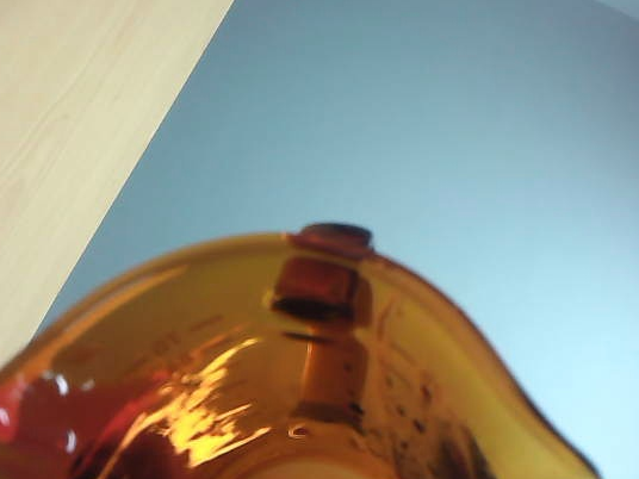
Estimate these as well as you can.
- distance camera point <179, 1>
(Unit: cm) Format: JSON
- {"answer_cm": 58.4}
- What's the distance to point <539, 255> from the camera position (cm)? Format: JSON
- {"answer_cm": 79.7}
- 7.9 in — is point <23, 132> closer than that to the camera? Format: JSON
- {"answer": false}
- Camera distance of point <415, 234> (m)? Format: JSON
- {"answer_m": 0.788}
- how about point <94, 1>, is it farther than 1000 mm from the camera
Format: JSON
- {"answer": false}
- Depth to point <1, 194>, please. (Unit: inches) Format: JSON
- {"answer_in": 17.5}
